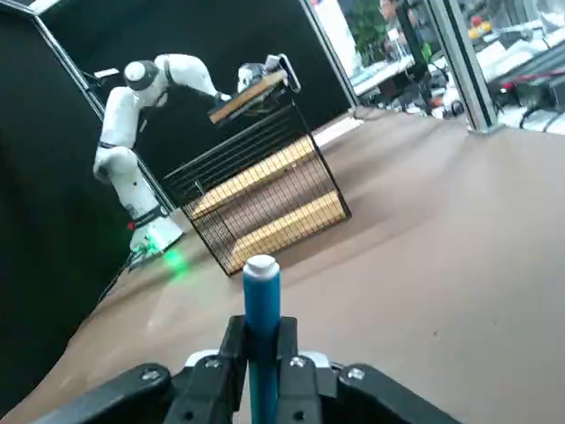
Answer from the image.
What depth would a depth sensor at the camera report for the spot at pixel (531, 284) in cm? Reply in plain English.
The spot at pixel (531, 284) sits 34.6cm from the camera.
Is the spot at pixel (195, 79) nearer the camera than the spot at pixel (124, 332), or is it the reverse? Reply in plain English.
Of the spot at pixel (195, 79) and the spot at pixel (124, 332), the lower depth value goes to the spot at pixel (124, 332).
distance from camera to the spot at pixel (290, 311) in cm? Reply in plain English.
In camera coordinates, the spot at pixel (290, 311) has a depth of 52.5cm.
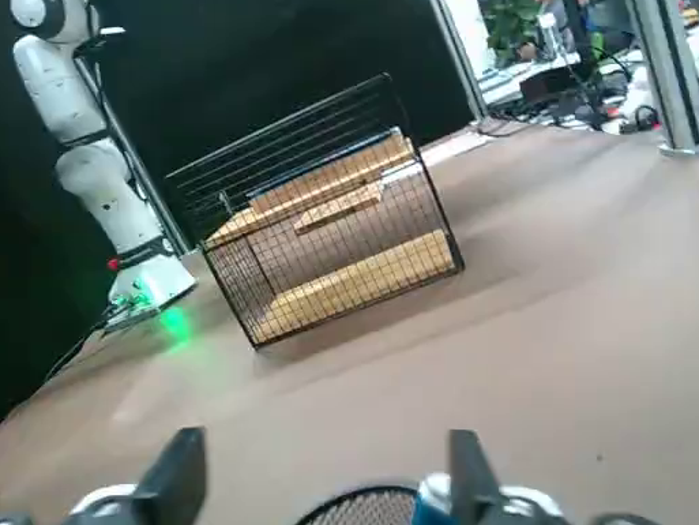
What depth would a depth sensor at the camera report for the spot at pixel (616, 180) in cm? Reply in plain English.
The spot at pixel (616, 180) sits 69.8cm from the camera.
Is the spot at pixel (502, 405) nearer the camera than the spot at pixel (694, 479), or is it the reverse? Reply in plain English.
Of the spot at pixel (502, 405) and the spot at pixel (694, 479), the lower depth value goes to the spot at pixel (694, 479).
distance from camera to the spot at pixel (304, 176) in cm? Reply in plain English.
In camera coordinates, the spot at pixel (304, 176) has a depth of 66.8cm.
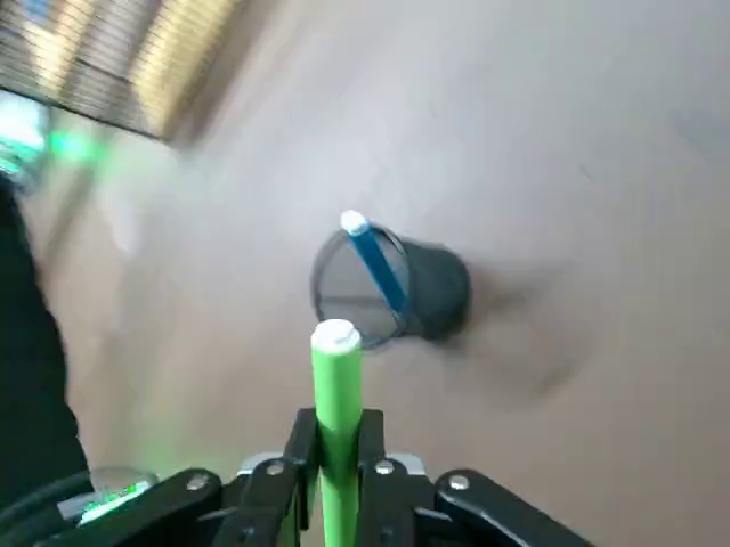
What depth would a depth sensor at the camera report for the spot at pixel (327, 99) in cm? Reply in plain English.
The spot at pixel (327, 99) sits 47.5cm from the camera.
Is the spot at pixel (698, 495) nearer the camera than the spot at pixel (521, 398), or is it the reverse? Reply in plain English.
Of the spot at pixel (698, 495) and the spot at pixel (521, 398), the lower depth value goes to the spot at pixel (698, 495).
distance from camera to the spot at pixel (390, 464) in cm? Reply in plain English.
In camera coordinates, the spot at pixel (390, 464) has a depth of 10.9cm.
